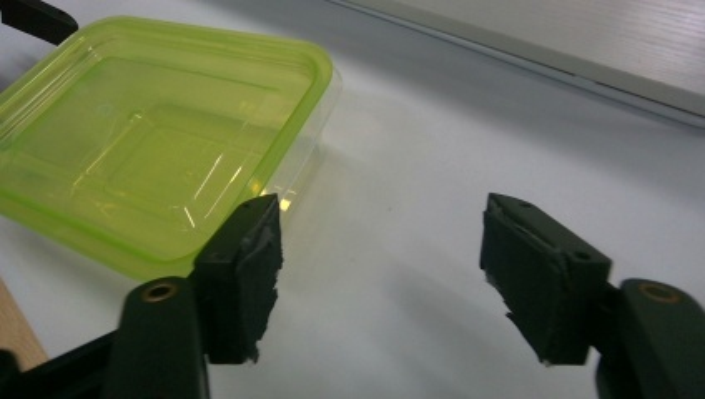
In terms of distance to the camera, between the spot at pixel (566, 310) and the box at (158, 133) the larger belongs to the box at (158, 133).
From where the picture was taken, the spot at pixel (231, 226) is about 3.2 inches away.
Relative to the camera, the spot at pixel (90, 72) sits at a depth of 8.2 inches.
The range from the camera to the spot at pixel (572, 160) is 6.3 inches.
